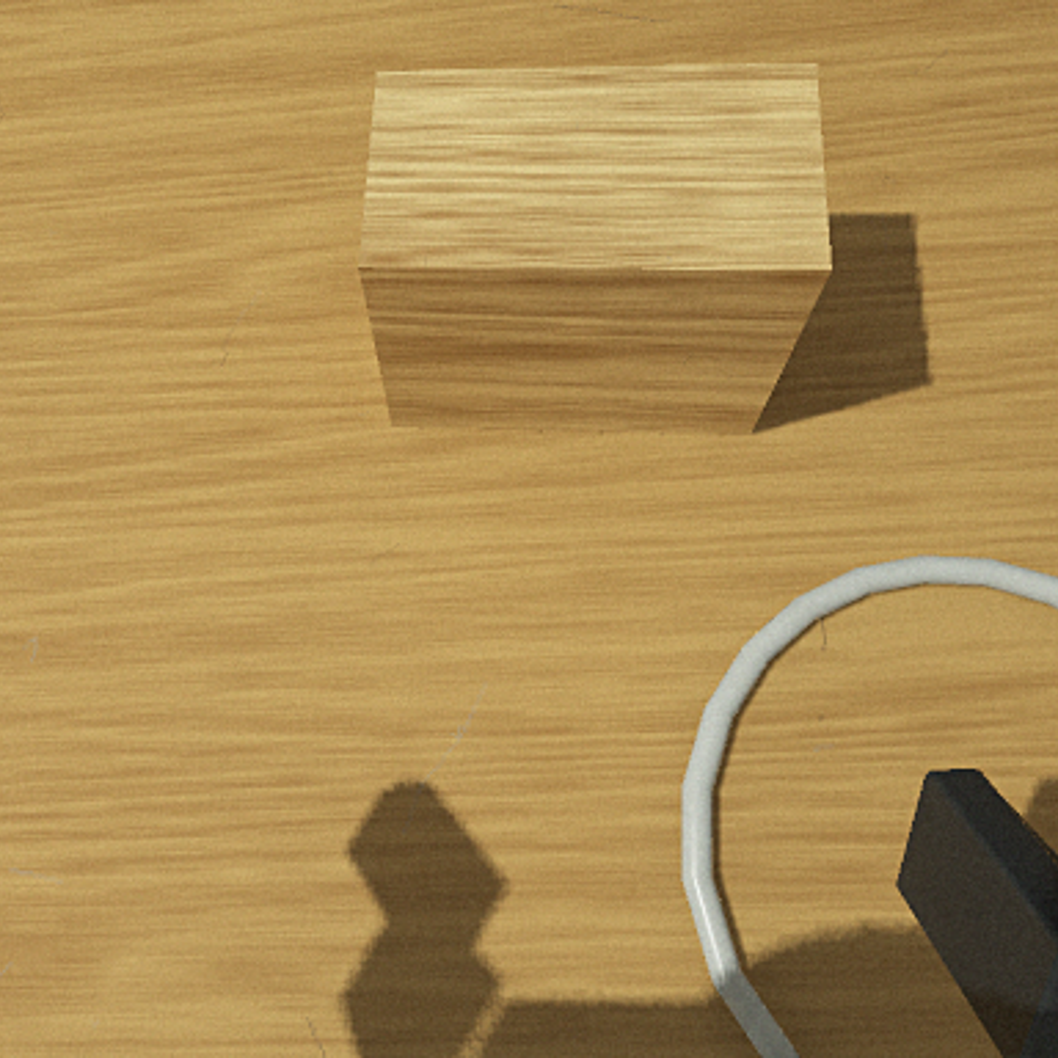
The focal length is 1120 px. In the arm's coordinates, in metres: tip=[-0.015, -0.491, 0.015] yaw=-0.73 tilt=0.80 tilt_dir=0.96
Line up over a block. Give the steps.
Block: pixel (593, 243)
Spot straight below the gripper: (463, 868)
Error right in the image ≈ 0.023 m
Error up in the image ≈ 0.082 m
Image right, in the arm's axes = (cos(yaw), sin(yaw)) = (cos(-0.73), sin(-0.73)) = (0.745, -0.667)
Image up, in the arm's axes = (-sin(yaw), cos(yaw)) = (0.667, 0.745)
Move = error right * image right + error up * image up = 0.023 * (0.745, -0.667) + 0.082 * (0.667, 0.745) = (0.072, 0.046) m
Target = tip + move = (-0.015, -0.491) + (0.072, 0.046) = (0.057, -0.445) m
Distance to move = sqrt(0.072^2 + 0.046^2) = 0.085 m
Lined up to begin with (within 0.02 m)? 0.085 >= 0.02, so no
